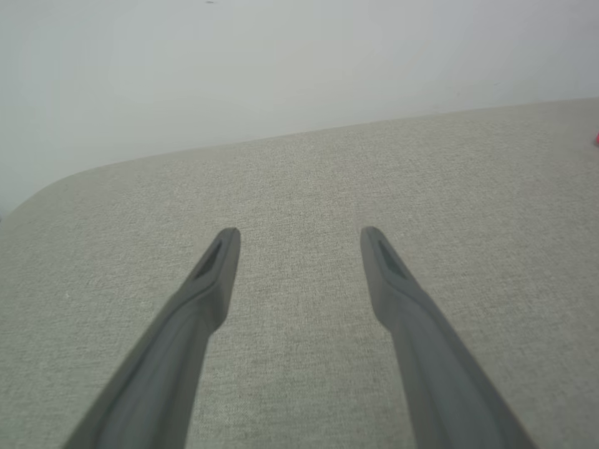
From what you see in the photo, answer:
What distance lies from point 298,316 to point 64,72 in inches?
23.13

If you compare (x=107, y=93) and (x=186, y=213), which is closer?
(x=186, y=213)

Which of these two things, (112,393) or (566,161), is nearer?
(112,393)

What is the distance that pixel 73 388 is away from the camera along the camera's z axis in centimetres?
17.2

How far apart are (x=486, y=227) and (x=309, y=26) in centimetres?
42.0

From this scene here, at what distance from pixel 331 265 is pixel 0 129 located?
0.704 meters

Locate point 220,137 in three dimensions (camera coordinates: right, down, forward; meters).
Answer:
(-0.148, -0.164, 0.571)

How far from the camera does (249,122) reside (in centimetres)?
55.5

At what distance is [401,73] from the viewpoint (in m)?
0.509

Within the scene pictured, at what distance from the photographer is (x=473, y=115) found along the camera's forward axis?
0.374m

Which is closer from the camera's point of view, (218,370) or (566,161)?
(218,370)

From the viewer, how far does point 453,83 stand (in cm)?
52.1

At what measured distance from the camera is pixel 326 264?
8.15 inches

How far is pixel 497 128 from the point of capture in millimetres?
328

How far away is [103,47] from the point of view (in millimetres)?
475

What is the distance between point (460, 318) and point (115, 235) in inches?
10.94

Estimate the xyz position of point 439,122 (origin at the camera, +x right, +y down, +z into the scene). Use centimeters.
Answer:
(17.6, -12.8, 36.9)

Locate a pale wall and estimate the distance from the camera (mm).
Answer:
(287, 63), 495 mm
